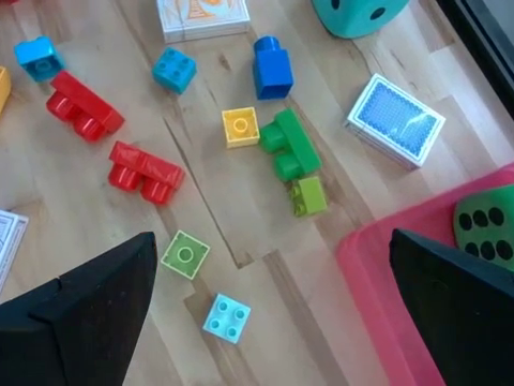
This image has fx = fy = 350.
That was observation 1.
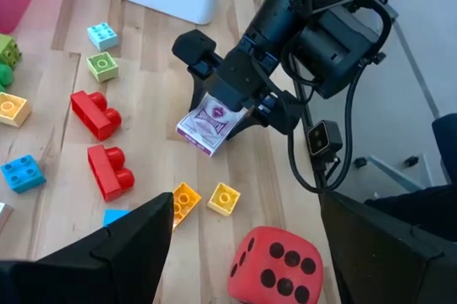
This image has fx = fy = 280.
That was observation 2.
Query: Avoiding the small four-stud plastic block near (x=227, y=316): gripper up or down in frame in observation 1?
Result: Up.
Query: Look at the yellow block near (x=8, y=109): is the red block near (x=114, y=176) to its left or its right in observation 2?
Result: Right.
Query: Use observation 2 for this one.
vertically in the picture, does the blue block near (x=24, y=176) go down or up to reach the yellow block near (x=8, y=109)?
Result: Up.
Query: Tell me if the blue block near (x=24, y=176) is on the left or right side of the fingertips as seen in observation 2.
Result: Left.
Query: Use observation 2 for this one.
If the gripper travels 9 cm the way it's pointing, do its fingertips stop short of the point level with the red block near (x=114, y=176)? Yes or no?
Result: Yes.
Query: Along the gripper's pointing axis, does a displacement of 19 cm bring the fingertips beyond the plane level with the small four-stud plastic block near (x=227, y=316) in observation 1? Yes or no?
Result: Yes.
